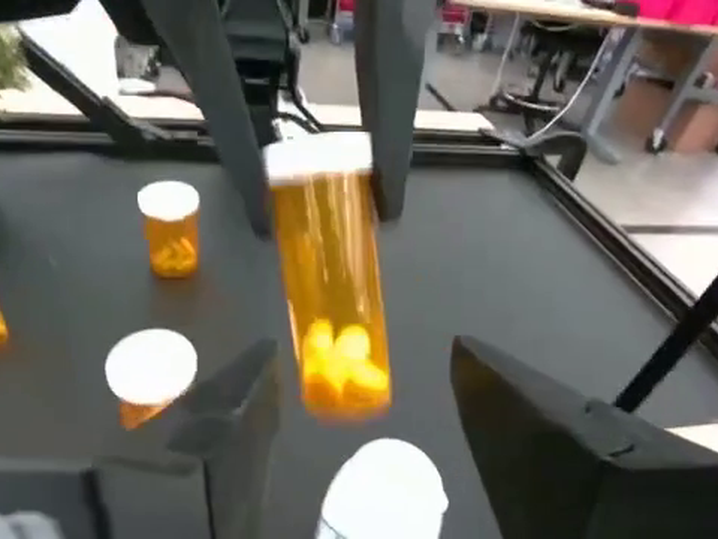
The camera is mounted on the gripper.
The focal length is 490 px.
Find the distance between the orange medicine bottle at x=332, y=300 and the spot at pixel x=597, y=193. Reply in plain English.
In the real scene, the orange medicine bottle at x=332, y=300 and the spot at pixel x=597, y=193 are separated by 279.8 centimetres, point to point.

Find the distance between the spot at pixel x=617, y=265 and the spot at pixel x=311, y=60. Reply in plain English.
In the real scene, the spot at pixel x=617, y=265 and the spot at pixel x=311, y=60 are separated by 344.4 centimetres, point to point.

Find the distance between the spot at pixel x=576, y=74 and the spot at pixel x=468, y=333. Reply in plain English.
In the real scene, the spot at pixel x=576, y=74 and the spot at pixel x=468, y=333 are separated by 365.6 centimetres, point to point.

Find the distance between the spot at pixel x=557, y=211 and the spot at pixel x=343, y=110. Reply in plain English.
In the real scene, the spot at pixel x=557, y=211 and the spot at pixel x=343, y=110 are separated by 32.1 centimetres, point to point.

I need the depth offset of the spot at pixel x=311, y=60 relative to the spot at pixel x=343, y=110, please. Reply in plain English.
How much farther the spot at pixel x=311, y=60 is than the spot at pixel x=343, y=110 from the camera: 284.0 centimetres.

